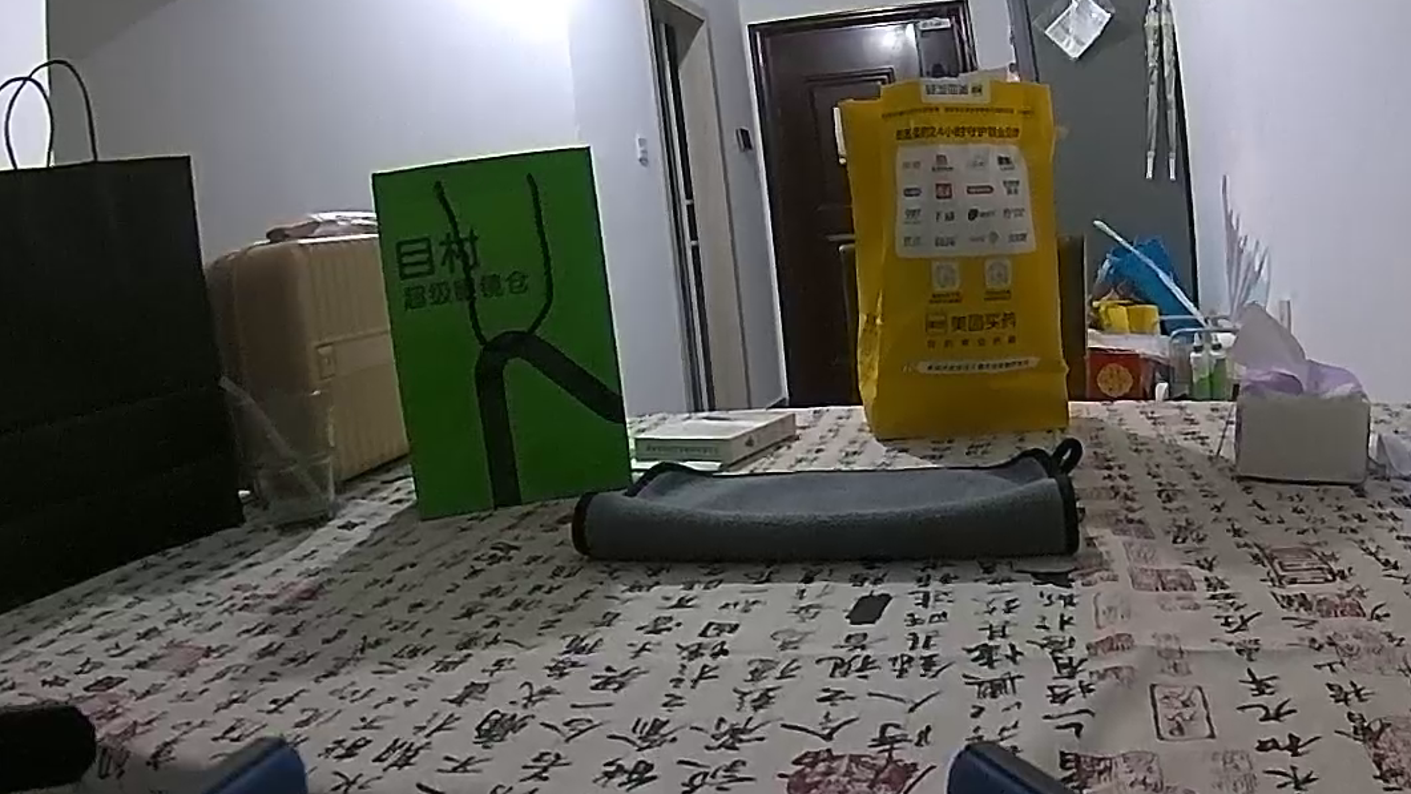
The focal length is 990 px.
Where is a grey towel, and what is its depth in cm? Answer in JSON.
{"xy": [1015, 507], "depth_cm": 50.7}
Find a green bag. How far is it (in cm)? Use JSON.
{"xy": [506, 351], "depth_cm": 74.3}
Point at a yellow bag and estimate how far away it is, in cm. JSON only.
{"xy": [948, 158], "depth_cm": 74.5}
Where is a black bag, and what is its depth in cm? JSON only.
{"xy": [47, 297], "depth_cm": 64.3}
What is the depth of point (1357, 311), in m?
1.331
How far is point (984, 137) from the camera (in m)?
0.740
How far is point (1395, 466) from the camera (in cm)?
55.3
